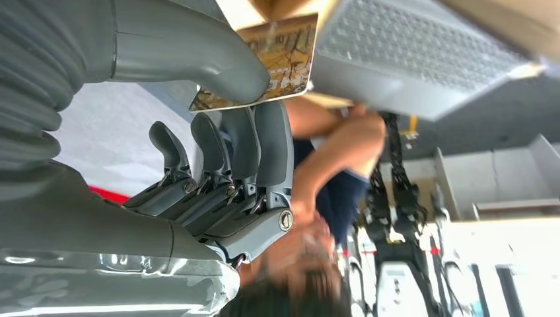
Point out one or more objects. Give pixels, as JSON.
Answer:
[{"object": "brown patterned card", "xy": [277, 59]}]

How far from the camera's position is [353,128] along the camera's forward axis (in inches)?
26.28
